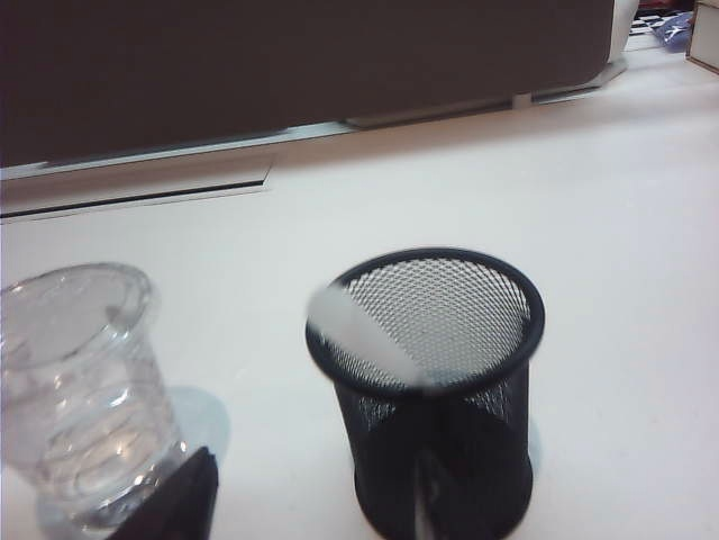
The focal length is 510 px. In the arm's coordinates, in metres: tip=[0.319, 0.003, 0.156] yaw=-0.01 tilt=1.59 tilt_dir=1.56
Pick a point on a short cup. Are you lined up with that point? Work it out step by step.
Short cup: at (84, 389)
Where the gripper would land if lowered vertically: below the picture
Offset right in the picture ~ -0.104 m
Offset up in the picture ~ 0.076 m
Picture right, in the arm's axes = (cos(yaw), sin(yaw)) = (cos(-0.01), sin(-0.01)) = (1.000, -0.010)
Picture up, in the arm's axes = (-sin(yaw), cos(yaw)) = (0.010, 1.000)
Move = offset right * picture right + offset up * picture up = -0.104 * (1.000, -0.010) + 0.076 * (0.010, 1.000) = (-0.103, 0.077) m
Goal = tip + move = (0.319, 0.003) + (-0.103, 0.077) = (0.216, 0.080) m
Length of the move = sqrt((-0.103)**2 + 0.077**2) = 0.129 m
Lined up (within 0.02 m)? 0.129 >= 0.02, so no
